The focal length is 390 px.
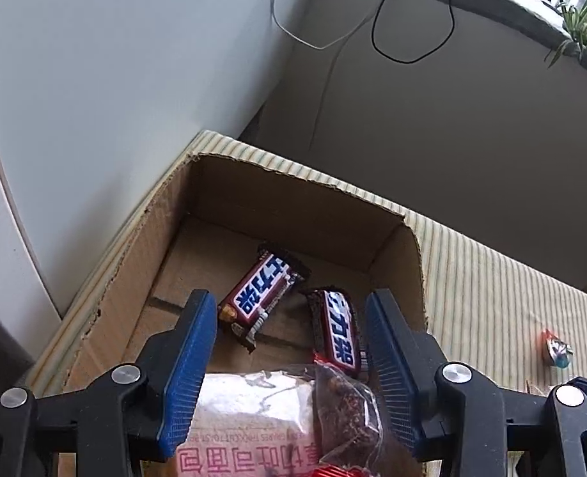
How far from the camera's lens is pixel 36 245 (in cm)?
17.4

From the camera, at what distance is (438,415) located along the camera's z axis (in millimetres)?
72

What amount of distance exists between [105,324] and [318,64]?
61.4 centimetres

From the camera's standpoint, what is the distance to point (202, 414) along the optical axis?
17.5cm

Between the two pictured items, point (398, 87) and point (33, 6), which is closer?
point (33, 6)

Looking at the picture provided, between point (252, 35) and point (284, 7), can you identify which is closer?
point (252, 35)

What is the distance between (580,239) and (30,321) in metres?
0.992

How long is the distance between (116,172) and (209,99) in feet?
0.523

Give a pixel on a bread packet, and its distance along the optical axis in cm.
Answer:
(248, 476), 15.9 cm

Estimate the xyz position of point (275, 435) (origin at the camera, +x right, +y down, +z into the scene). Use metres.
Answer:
(-0.009, 0.099, 0.179)

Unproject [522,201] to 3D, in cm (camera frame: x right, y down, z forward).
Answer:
(48.3, -6.7, 72.8)

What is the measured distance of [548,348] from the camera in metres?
0.294

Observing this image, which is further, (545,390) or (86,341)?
(545,390)

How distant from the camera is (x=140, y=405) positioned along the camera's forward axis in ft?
0.247

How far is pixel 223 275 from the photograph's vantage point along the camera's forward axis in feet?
0.884

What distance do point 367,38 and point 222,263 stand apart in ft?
1.695

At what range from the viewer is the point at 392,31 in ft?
1.906

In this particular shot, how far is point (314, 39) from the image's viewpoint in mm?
629

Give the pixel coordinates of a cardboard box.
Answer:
(398,259)
